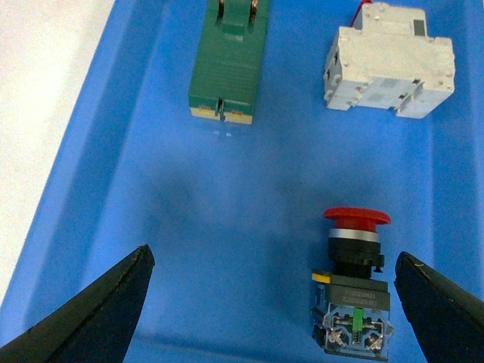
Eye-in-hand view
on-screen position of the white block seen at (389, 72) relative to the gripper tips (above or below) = above
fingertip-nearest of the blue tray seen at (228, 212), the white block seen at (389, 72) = the blue tray
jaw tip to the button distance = 7.8 centimeters
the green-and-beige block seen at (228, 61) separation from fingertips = 14.3 centimeters
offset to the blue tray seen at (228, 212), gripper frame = 1.8 centimeters left, 4.5 centimeters down, 8.6 centimeters forward
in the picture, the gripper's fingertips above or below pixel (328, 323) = above
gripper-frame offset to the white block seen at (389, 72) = 8.5 centimeters right, 3.7 centimeters up, 12.2 centimeters forward
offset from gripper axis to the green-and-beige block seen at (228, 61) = 1.8 centimeters left, 4.1 centimeters up
